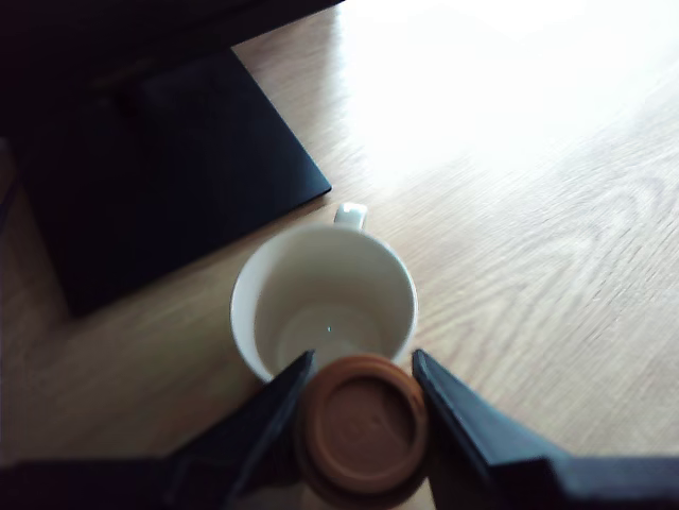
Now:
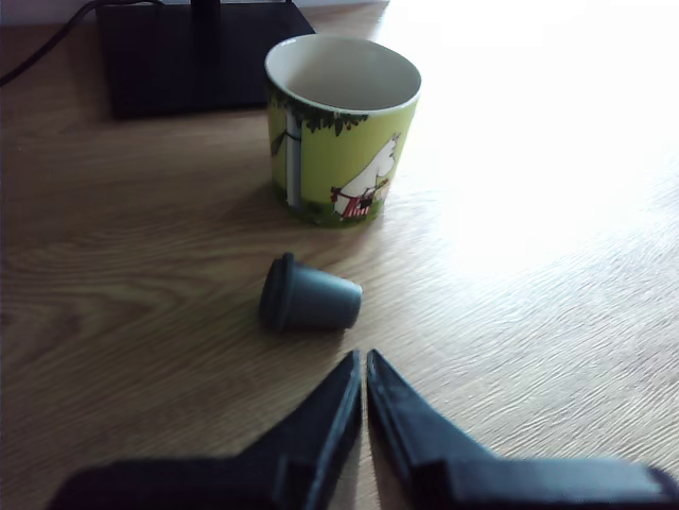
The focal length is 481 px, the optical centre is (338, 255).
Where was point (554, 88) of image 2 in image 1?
[551, 96]
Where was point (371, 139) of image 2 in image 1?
hidden
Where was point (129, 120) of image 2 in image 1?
[94, 312]
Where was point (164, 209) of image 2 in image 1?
[167, 445]
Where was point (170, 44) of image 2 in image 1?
[104, 171]
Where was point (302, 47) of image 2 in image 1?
[268, 256]
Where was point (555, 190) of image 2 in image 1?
[573, 282]
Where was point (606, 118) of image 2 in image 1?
[617, 133]
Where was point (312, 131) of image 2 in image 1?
hidden
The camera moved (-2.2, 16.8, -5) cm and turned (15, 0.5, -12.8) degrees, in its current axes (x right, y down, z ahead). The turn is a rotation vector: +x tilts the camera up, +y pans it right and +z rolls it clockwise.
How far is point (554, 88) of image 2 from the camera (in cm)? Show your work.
Match in image 1: (551, 96)
Lens distortion: small
Without the rotation = (551, 96) rotated by (-15, -0.5, 12.8) degrees = (553, 274)
Disparity in y = 274 - 88 = 186 px
Pixels from centre = 274 - 255 = 19 px
Depth = (focal length × move down - pixels from centre × move ahead) / disparity = (481 × 16.8 - 19 × (-5)) / 186 = (8080.8 - (-95)) / 186 = 8175.8 / 186 = 44.0 cm
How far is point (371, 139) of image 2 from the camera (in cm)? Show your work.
Match in image 1: hidden, so can't triangulate
Depth ≈ 23.6 cm
